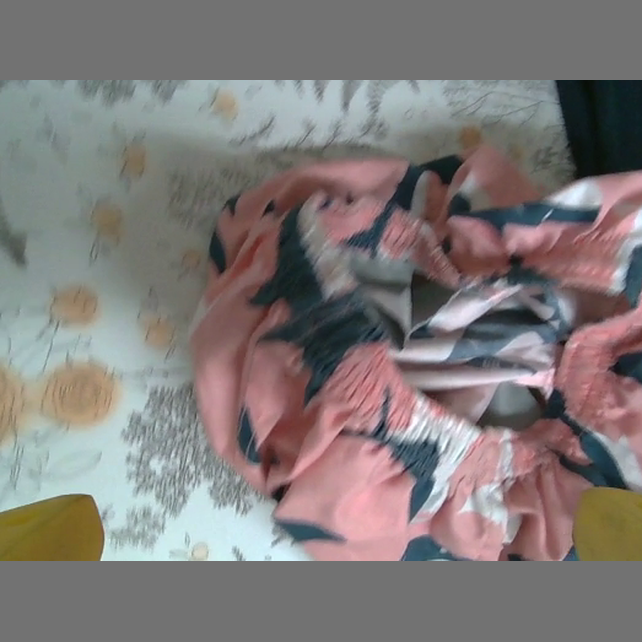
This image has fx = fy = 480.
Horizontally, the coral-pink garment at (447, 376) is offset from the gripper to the right.
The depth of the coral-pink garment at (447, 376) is 249 millimetres.
